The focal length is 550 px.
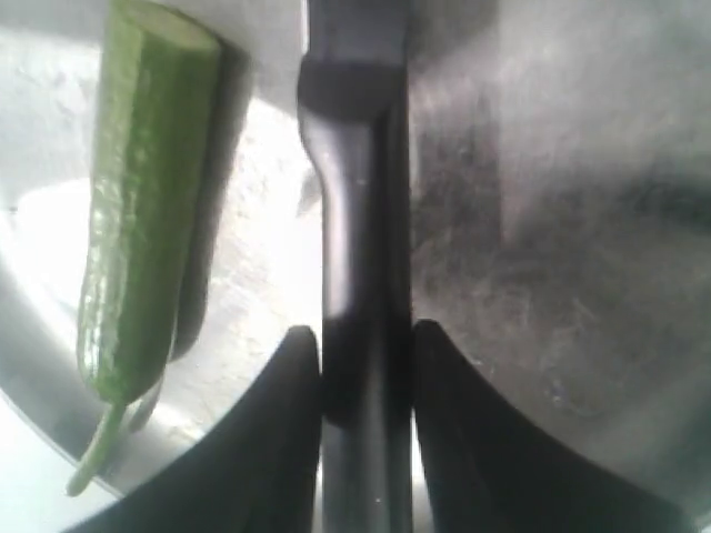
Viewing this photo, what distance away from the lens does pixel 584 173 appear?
0.13 metres

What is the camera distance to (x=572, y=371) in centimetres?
14.2

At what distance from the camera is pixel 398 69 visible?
0.10 metres

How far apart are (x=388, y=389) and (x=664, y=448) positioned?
0.271ft

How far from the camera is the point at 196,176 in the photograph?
13.2 cm

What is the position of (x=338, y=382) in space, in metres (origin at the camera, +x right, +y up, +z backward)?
(-0.003, -0.029, -0.111)

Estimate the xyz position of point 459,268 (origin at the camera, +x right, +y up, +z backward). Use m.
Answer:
(0.027, -0.007, -0.141)

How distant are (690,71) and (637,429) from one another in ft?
0.29

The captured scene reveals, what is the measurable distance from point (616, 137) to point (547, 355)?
57 millimetres

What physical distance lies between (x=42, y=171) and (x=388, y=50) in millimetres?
117

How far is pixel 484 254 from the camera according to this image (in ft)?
0.46

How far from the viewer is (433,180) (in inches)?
5.34

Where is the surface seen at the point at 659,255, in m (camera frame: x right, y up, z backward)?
(0.071, -0.004, -0.129)

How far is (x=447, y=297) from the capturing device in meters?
0.14

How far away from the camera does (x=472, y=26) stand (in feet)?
0.41

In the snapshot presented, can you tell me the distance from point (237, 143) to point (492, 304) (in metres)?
0.08

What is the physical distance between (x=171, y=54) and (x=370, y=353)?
0.07 m

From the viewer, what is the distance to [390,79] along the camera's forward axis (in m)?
0.10
